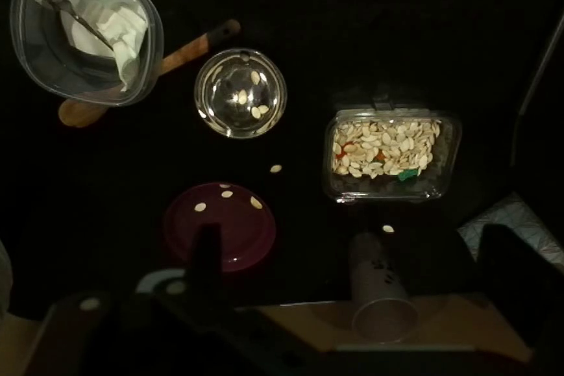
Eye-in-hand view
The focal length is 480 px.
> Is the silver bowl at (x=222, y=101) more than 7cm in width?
yes
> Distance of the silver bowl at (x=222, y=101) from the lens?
64cm
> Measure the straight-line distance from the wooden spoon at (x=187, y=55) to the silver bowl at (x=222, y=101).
8cm
